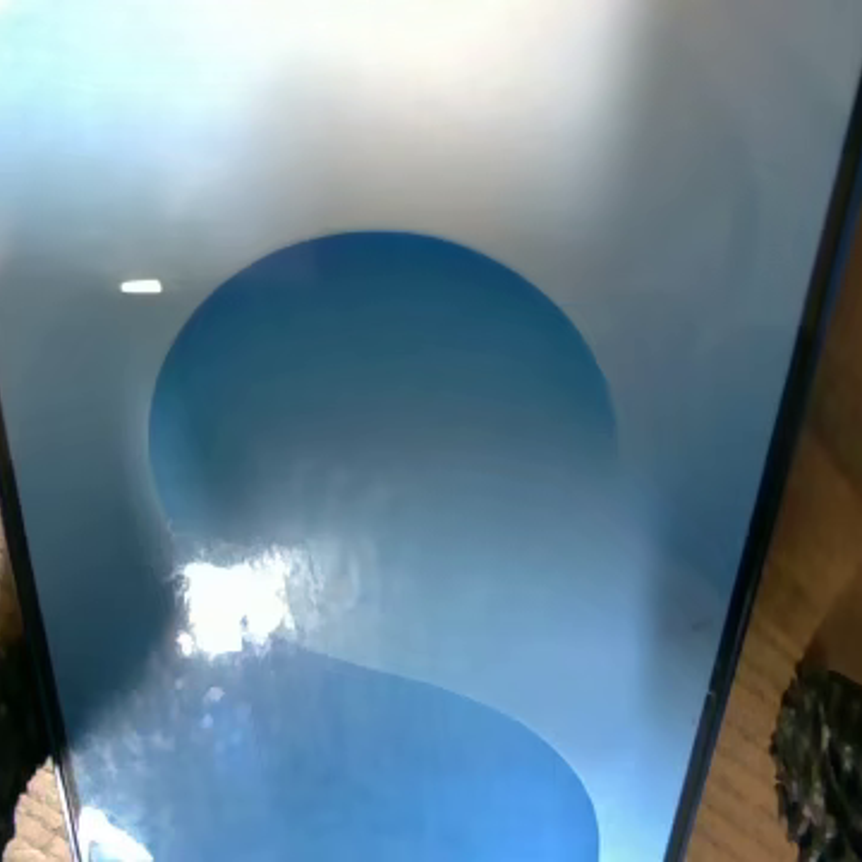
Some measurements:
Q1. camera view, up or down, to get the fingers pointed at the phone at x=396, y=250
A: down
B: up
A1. B

